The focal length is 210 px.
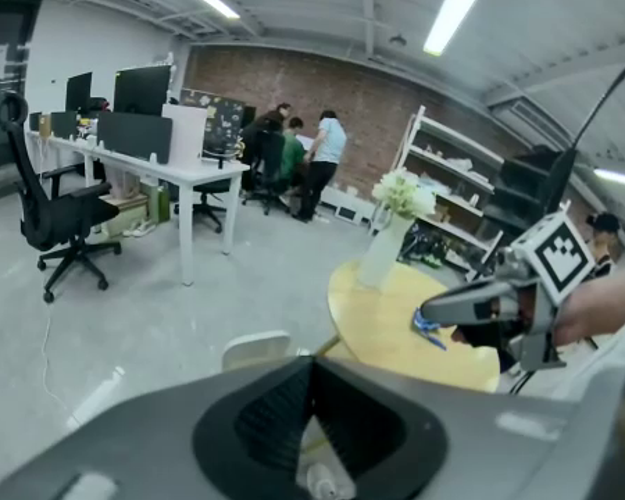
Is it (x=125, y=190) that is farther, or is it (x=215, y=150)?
(x=125, y=190)

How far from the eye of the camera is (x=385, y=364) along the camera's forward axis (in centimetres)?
40.0

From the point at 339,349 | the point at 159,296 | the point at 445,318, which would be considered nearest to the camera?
the point at 445,318

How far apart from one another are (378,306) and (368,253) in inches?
6.33

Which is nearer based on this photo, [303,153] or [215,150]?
[215,150]

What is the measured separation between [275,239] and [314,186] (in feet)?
3.105

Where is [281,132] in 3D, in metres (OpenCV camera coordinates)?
(-0.359, -1.367, 2.240)

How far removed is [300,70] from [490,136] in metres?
3.479

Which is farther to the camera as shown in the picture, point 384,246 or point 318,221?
point 318,221

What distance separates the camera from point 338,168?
354.3 centimetres

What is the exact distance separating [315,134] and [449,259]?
3095 mm

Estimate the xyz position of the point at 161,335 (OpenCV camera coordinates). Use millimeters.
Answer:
(-812, 460, 933)

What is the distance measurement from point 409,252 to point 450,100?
8.860 feet

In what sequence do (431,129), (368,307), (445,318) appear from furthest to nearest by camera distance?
(431,129), (368,307), (445,318)

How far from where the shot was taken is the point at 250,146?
248.7cm

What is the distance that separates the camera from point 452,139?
2.670 metres

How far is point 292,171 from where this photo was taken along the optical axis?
2640 millimetres

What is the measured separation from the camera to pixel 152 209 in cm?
165.9

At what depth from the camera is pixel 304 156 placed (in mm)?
2767

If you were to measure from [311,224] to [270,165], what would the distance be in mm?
954

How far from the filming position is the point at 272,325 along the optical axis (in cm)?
125.7

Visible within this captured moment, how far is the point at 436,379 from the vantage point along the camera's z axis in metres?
0.388

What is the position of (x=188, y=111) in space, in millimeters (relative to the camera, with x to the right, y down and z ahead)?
(-602, -679, 824)
